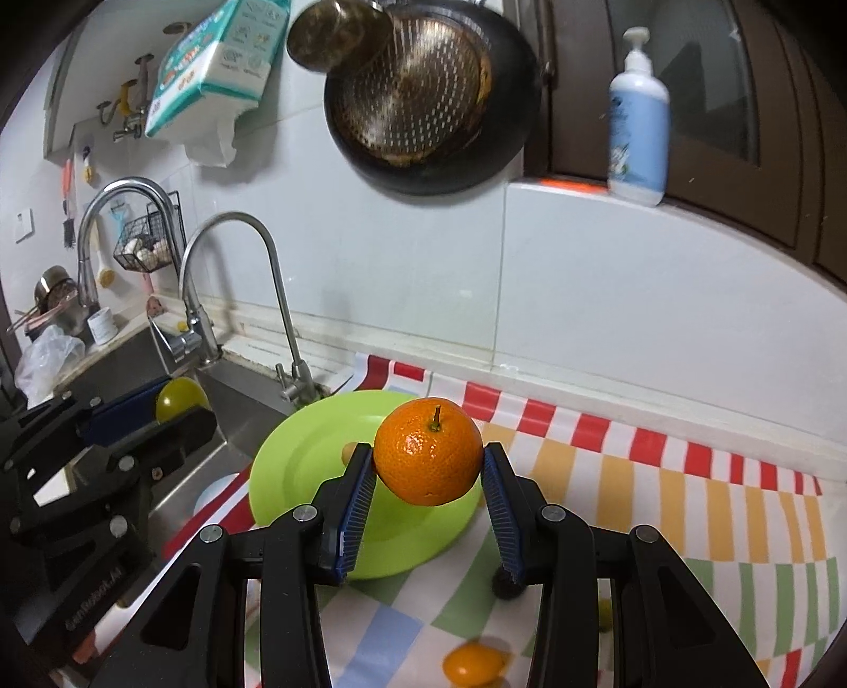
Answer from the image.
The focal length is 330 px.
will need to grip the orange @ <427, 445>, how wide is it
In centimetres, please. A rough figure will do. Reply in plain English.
The orange @ <427, 445> is approximately 4 cm in width.
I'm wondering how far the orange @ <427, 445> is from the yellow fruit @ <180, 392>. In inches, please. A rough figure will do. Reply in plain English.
The yellow fruit @ <180, 392> and the orange @ <427, 445> are 4 in apart.
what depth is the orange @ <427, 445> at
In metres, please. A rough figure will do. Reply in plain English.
Relative to the camera, the orange @ <427, 445> sits at a depth of 0.11 m.
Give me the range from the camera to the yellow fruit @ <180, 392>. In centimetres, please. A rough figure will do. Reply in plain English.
From the lens, the yellow fruit @ <180, 392> is about 12 cm away.
